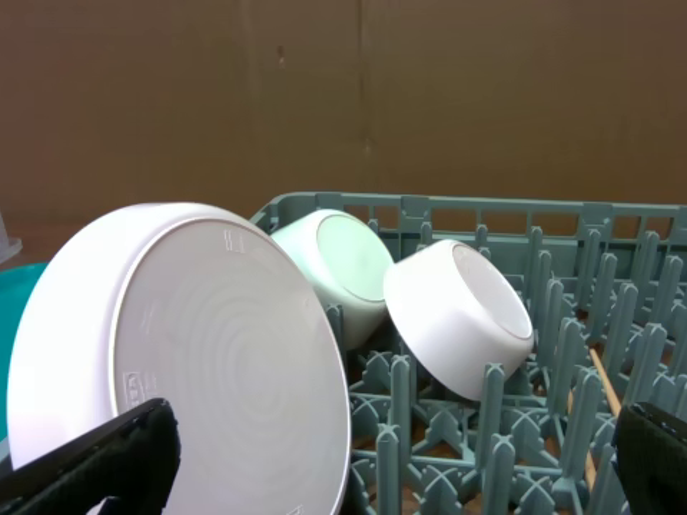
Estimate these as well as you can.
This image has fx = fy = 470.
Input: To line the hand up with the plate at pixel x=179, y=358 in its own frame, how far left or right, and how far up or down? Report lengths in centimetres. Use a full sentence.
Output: Shift 8.1 cm left and 3.4 cm down.
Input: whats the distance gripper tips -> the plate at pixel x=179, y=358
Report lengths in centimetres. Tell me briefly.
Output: Distance from the fingertips to the plate: 11.0 cm.
